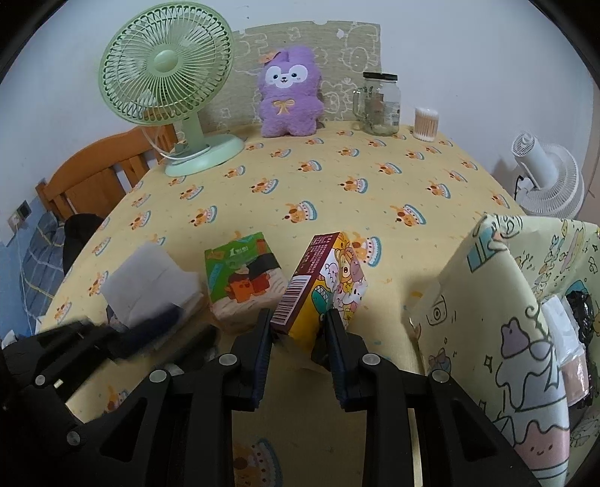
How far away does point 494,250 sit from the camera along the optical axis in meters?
0.062

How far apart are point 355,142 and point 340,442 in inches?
17.37

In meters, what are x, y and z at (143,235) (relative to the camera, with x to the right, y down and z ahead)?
(-0.202, -0.030, 0.252)

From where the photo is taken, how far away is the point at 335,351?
0.279ft

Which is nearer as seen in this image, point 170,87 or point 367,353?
point 367,353

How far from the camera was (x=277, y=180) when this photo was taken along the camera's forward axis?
0.301 metres

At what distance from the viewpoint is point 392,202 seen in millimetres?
243

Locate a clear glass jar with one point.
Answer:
(381, 103)

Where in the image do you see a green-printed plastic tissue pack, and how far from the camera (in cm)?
(244, 277), 15.8 cm

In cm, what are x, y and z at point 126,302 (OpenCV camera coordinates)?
(-13.9, 3.6, 14.6)

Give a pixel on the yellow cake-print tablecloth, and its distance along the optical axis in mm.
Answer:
(338, 176), 293 mm

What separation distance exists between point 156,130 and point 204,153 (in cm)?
28.1

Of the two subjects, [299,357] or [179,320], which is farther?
[179,320]

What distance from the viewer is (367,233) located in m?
0.212

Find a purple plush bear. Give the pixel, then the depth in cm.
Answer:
[291,94], 37.4 cm

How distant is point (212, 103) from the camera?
1.529 feet

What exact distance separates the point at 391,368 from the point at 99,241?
39.7cm

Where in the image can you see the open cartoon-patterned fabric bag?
(499, 300)

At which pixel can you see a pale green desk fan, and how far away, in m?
(169, 82), 0.218 m

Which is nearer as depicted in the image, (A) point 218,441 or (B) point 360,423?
(A) point 218,441

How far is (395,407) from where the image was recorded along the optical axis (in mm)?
53

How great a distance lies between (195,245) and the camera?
225 millimetres

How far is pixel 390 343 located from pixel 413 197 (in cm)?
18.8
